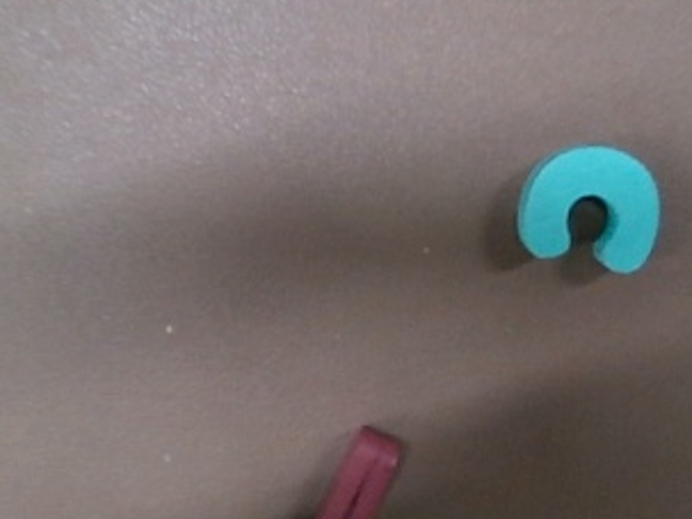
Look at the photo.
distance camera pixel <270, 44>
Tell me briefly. From where the picture was taken, pixel <270, 44> is about 157 millimeters away.
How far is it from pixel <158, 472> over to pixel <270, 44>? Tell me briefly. The distance separating pixel <158, 472> and pixel <270, 44> is roughly 81 millimeters.
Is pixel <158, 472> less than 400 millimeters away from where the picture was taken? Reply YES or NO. YES
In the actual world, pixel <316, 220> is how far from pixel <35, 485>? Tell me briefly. The actual distance between pixel <316, 220> and pixel <35, 485> is close to 72 millimeters.
